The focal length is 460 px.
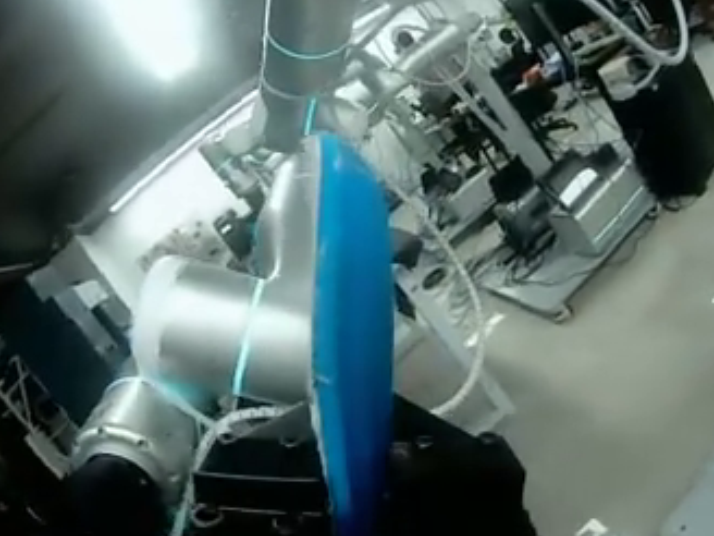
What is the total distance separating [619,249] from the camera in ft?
5.586

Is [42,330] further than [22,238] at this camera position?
No

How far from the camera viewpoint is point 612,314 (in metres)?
1.467

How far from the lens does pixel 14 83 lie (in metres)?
2.258

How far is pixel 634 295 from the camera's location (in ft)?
4.780

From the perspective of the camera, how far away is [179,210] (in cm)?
466.5

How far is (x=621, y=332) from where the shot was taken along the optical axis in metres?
1.366

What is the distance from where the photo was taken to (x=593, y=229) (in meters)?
1.636

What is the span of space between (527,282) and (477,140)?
1.687 meters

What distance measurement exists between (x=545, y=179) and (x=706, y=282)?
75.3 centimetres

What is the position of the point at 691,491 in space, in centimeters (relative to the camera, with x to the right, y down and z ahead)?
(69.9, 50.1, 70.4)

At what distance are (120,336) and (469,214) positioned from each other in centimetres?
235.5

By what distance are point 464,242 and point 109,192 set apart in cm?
375.1

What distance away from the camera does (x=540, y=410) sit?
1.353m

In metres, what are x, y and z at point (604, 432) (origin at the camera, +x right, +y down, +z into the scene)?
(0.678, 0.475, 1.094)

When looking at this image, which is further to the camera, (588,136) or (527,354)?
(588,136)

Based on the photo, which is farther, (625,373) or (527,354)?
(527,354)

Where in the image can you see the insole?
[349,423]
